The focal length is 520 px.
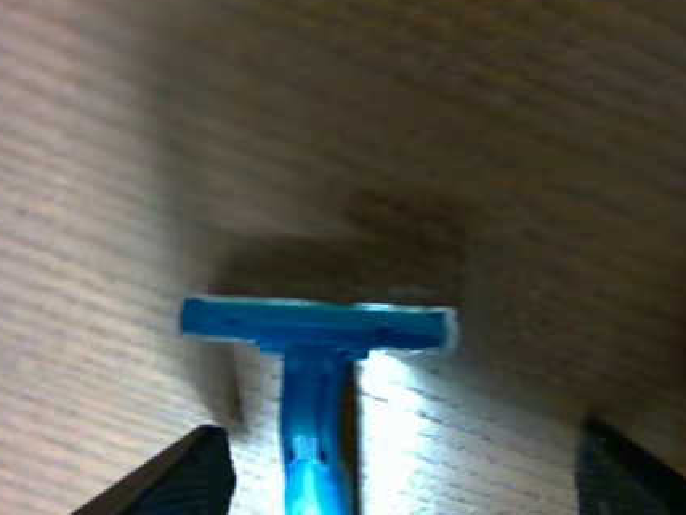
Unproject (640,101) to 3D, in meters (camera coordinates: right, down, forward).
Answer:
(0.040, -0.021, 0.067)

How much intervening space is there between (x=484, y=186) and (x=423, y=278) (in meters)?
0.02

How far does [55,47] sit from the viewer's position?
7.8 cm

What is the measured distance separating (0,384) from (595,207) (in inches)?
4.47

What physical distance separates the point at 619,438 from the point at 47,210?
0.10 metres

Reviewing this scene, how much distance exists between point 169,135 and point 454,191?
43mm

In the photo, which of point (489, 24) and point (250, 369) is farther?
point (250, 369)

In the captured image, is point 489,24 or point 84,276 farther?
point 84,276

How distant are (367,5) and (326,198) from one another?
0.089 feet

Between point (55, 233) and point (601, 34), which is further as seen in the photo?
point (55, 233)

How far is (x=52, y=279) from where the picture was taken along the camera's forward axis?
0.10 m

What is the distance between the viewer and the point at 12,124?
0.275 feet

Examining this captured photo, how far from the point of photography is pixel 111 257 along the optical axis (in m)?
0.09

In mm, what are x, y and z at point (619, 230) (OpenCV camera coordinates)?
(41, -4, 74)

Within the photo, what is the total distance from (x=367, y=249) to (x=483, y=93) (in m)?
0.03

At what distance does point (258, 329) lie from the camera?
8.3 centimetres

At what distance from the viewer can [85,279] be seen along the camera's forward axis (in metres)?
0.09

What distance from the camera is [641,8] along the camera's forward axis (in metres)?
0.06

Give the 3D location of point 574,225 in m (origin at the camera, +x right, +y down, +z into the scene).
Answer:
(0.035, -0.005, 0.075)

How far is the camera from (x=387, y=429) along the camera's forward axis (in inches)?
3.78

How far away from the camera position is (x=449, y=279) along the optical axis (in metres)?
0.08
